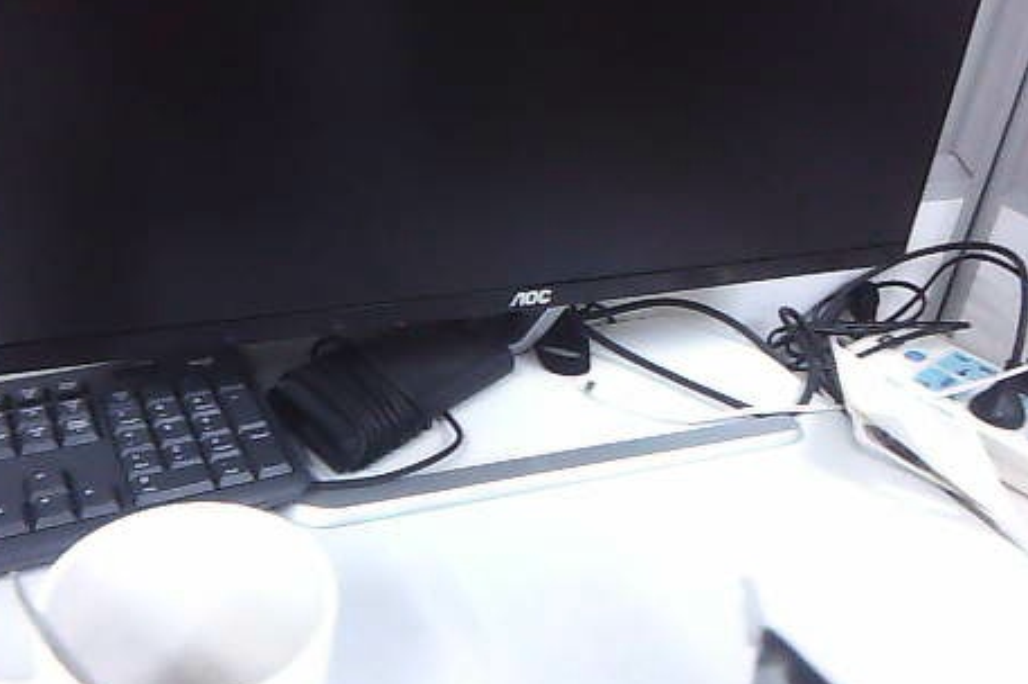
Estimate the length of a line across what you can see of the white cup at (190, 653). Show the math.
Actual size ~ 7.9 cm
Opposite edges: (34, 653), (329, 653)
Apparent size = 329 - 34 = 295 px
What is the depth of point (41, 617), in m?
0.287
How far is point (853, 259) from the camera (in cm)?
64.4
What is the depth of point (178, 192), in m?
0.454
